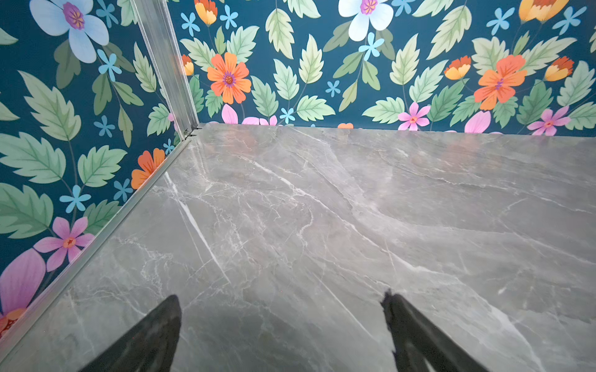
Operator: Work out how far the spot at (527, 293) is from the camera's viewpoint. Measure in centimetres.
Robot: The depth is 18.0 centimetres.
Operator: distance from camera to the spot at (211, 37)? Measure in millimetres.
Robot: I'd say 376 millimetres.
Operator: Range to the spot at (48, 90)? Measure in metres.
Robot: The depth is 0.238 metres.
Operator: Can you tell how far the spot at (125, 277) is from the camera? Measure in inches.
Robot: 7.8 inches or so.
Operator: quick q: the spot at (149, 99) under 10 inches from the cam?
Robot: no
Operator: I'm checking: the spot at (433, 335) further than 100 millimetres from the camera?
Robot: no
